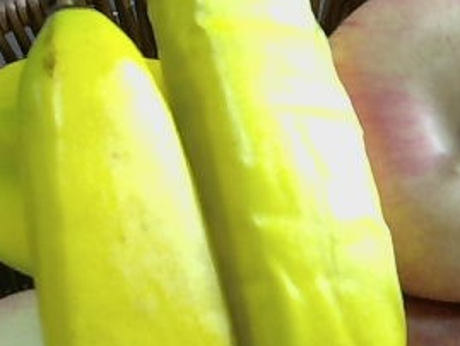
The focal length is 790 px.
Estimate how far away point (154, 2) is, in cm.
19.5
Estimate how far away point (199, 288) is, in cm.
15.3
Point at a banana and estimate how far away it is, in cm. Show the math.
Location: (257, 98)
Edge pixels: (213, 244), (381, 211)
Span in pixels = sqrt((381 - 213)**2 + (244 - 211)**2) = 171 px
Real span ~ 3.6 cm
Distance from the camera = focal length * real span / span in pixels = 790 * 3.6 / 171 = 16.6 cm
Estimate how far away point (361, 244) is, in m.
0.16
